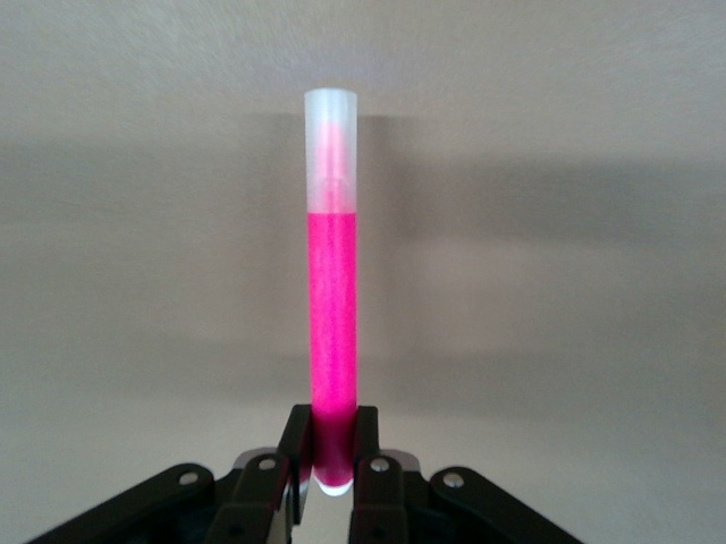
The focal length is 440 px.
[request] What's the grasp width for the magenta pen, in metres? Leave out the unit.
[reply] 0.014
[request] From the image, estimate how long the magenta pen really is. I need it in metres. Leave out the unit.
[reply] 0.126
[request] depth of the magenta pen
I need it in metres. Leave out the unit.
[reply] 0.122
